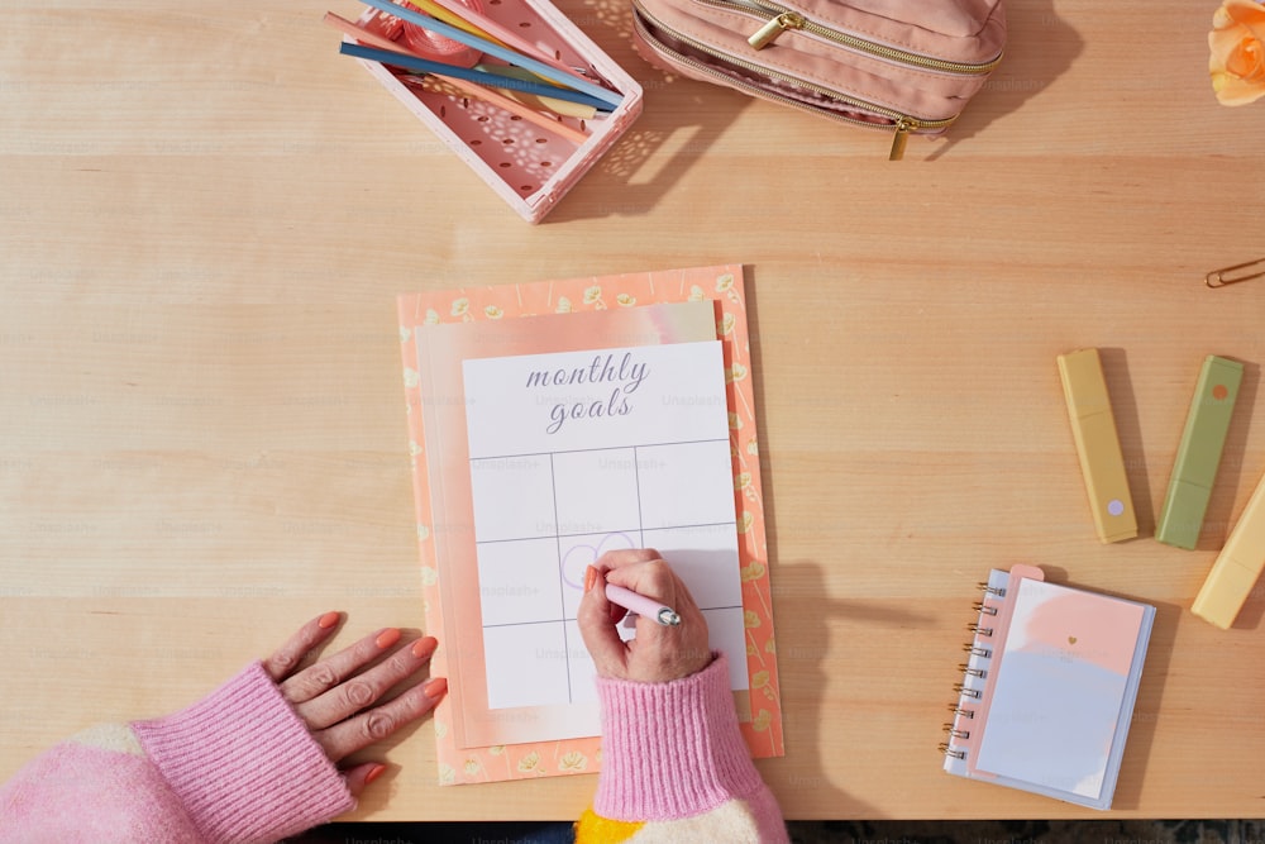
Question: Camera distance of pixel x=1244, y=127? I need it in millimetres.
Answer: 733 mm

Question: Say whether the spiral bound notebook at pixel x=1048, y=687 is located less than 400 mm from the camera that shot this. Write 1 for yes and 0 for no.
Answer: 0

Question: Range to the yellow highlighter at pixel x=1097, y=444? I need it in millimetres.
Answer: 724 mm

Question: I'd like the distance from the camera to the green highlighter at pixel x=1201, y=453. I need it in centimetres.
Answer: 72.4 cm

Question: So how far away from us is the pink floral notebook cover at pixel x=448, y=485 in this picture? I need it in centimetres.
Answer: 73.3 cm

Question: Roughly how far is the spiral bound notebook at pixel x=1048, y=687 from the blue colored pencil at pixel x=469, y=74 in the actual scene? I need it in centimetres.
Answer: 49.6 cm

